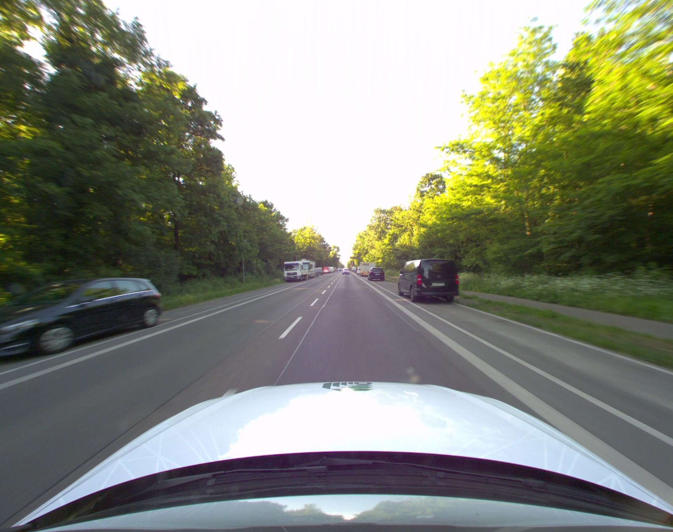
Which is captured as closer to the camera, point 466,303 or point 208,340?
point 208,340

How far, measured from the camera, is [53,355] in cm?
627

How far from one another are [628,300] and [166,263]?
24518mm

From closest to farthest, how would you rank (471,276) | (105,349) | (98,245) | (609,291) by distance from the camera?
1. (105,349)
2. (609,291)
3. (98,245)
4. (471,276)

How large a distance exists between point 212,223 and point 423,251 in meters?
23.5

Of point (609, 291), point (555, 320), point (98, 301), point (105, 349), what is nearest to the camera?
point (105, 349)

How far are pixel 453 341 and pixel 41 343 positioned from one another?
8.34 metres

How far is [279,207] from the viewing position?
75881mm

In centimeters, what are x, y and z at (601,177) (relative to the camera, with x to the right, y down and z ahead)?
(1248, -412, 1398)

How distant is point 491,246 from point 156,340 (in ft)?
63.5

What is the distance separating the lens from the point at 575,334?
6.57 meters

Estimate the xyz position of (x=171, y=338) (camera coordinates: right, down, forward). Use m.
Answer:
(-3.94, 1.71, 7.32)

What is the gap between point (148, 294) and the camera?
928 cm

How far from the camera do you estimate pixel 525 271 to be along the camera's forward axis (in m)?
18.2

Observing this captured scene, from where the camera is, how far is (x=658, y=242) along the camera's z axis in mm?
13975

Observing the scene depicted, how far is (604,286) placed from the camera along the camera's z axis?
10816 millimetres

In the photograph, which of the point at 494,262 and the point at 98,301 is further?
the point at 494,262

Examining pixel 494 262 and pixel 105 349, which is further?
pixel 494 262

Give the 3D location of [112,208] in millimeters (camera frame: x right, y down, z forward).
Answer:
(-10887, -2771, 14994)

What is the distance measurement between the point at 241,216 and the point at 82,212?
24075 millimetres

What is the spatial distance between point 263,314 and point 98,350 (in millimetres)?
4727

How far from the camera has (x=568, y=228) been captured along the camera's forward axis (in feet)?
42.9

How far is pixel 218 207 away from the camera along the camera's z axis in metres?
27.7
